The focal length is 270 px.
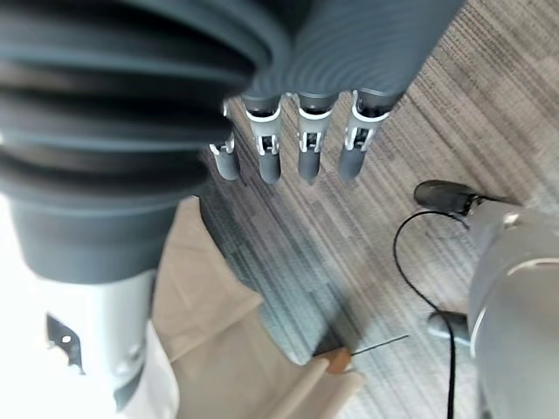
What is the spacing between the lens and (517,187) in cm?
57.2

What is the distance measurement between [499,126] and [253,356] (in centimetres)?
69.4

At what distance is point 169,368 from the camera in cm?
43.5

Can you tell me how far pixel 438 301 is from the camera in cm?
66.4

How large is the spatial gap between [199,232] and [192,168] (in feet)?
1.834

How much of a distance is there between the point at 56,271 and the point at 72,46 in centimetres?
4.9

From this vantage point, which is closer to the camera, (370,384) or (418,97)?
(418,97)

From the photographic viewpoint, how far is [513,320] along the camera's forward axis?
21.3cm

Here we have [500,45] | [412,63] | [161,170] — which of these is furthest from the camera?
[500,45]

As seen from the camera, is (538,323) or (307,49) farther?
(538,323)

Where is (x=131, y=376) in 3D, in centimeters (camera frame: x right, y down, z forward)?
(-4.4, 5.1, 9.1)

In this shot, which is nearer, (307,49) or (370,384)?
(307,49)

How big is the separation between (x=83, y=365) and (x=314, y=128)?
0.134 m

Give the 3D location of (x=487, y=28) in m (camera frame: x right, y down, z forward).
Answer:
(0.459, -0.402, 0.565)

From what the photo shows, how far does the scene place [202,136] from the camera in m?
0.064

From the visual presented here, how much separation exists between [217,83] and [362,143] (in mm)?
100

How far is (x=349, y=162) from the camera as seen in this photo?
0.511 ft

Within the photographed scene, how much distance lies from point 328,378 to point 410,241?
38.9 cm

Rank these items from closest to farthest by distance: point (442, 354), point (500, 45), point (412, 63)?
point (412, 63) < point (500, 45) < point (442, 354)

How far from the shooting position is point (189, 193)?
0.228 ft

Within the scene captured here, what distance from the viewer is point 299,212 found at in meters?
0.805

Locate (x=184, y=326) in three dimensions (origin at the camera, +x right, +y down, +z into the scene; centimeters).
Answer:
(-14.5, 18.4, 49.1)

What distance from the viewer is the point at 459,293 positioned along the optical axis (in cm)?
64.2
